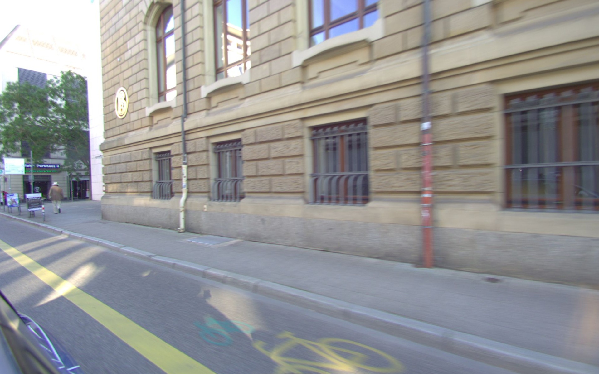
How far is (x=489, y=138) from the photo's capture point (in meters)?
4.51

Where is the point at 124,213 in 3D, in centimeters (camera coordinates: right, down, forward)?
(-683, 105, 1244)

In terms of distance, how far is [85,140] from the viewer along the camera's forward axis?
111 feet

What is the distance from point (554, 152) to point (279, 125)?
4810 mm

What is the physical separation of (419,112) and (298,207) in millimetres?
2963

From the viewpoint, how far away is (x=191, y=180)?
371 inches

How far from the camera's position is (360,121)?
19.9 ft

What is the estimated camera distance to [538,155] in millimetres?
4298

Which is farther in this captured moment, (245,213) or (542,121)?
(245,213)

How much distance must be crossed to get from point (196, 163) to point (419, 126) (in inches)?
255

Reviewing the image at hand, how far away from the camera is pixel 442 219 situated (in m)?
4.78

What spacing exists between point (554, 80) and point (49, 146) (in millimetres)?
43583

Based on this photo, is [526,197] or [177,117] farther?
[177,117]

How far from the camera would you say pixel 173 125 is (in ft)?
32.1

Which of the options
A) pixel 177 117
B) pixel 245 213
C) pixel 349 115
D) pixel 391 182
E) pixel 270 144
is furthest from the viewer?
pixel 177 117

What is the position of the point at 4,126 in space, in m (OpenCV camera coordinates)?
(-29.20, -5.82, 31.26)

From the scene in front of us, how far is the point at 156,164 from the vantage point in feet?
36.7

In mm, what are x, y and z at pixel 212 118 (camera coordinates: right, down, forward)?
(-2245, -1773, 8470)

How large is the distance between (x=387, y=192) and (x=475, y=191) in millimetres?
1362

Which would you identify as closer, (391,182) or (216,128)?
(391,182)

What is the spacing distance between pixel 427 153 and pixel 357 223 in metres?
1.71

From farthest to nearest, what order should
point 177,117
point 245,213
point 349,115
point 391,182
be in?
point 177,117, point 245,213, point 349,115, point 391,182

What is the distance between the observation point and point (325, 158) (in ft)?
23.5
